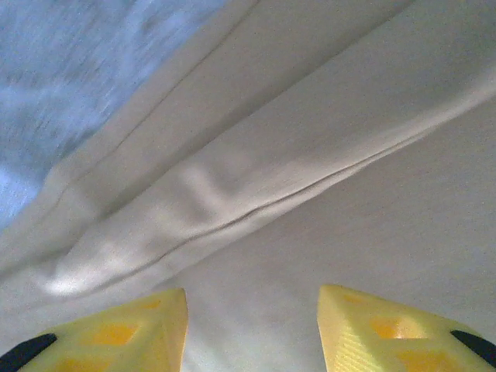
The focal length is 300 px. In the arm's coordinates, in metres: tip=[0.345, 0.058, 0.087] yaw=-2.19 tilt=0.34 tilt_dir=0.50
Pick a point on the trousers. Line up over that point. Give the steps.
Trousers: at (310, 155)
Where the gripper would land: (292, 214)
Error right in the image ≈ 0.008 m
Error up in the image ≈ 0.032 m
Image right, in the arm's axes = (cos(yaw), sin(yaw)) = (cos(-2.19), sin(-2.19)) = (-0.580, -0.814)
Image up, in the arm's axes = (-sin(yaw), cos(yaw)) = (0.814, -0.580)
Move = error right * image right + error up * image up = 0.008 * (-0.580, -0.814) + 0.032 * (0.814, -0.580) = (0.021, -0.025) m
Goal = tip + move = (0.345, 0.058) + (0.021, -0.025) = (0.366, 0.033) m
Distance to move = sqrt(0.021^2 + (-0.025)^2) = 0.033 m
Lined up before the move (within 0.02 m)? 0.033 >= 0.02, so no
